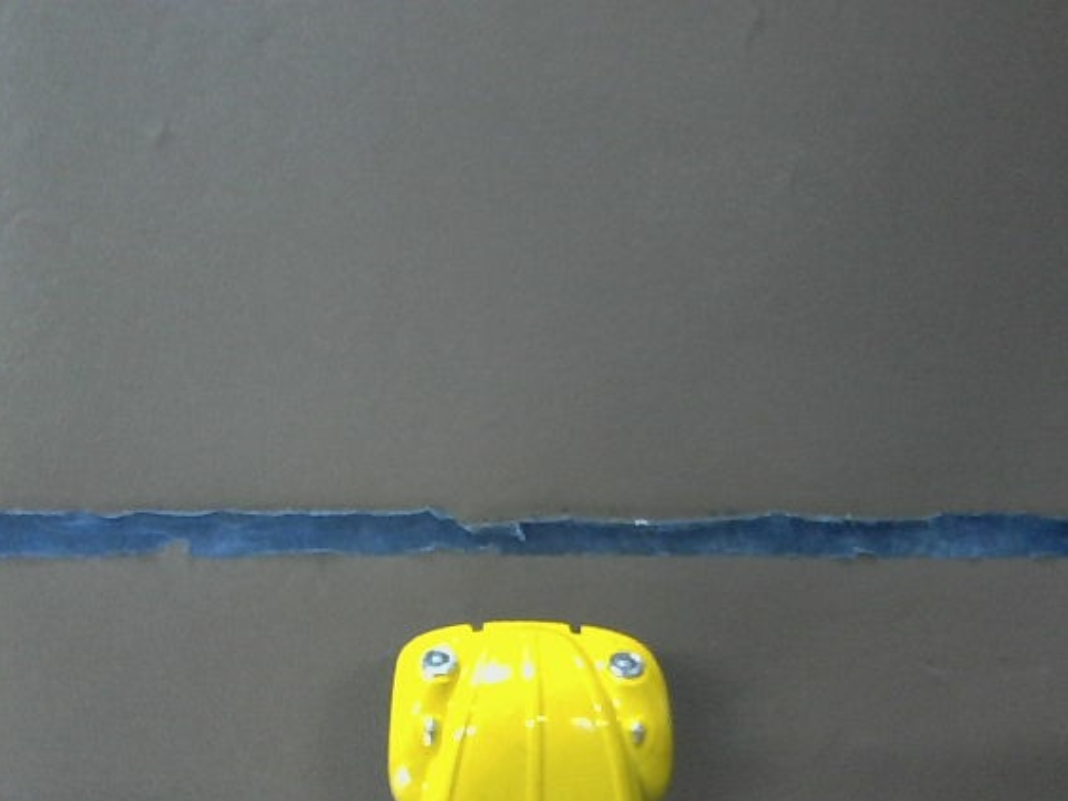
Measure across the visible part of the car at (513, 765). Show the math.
Physical size ≈ 5.0 cm
Endpoints: (389, 765), (670, 765)
Size in pixels = 670 - 389 = 281 px
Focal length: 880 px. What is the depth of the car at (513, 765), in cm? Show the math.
Distance from the camera = focal length * physical size / size in pixels = 880 * 5.0 / 281 = 15.7 cm
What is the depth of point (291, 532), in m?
0.183
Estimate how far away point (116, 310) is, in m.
0.181
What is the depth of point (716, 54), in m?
0.190
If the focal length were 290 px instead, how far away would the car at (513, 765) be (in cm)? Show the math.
Distance from the camera = focal length * physical size / size in pixels = 290 * 5.0 / 281 = 5.2 cm
